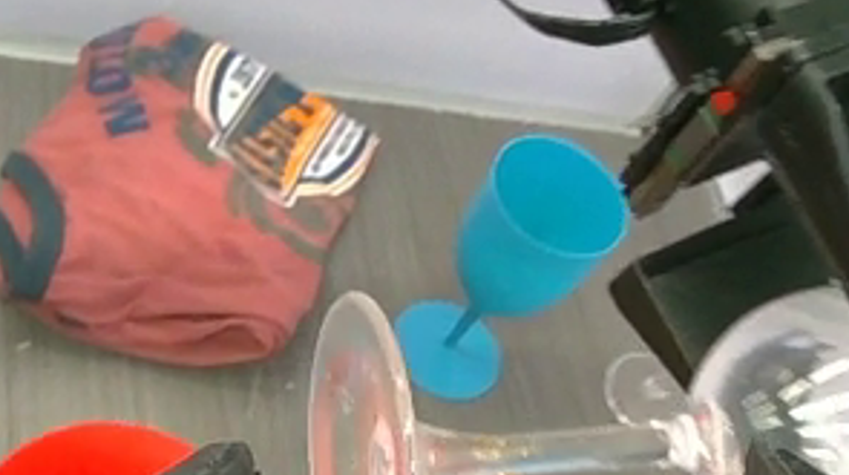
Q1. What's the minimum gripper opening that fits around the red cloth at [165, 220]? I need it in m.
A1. 0.184 m or so.

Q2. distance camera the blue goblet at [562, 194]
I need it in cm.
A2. 65.8 cm from the camera.

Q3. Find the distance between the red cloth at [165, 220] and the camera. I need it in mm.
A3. It's roughly 647 mm from the lens.

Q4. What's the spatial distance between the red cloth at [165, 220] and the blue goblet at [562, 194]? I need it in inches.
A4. That's roughly 9.0 in.

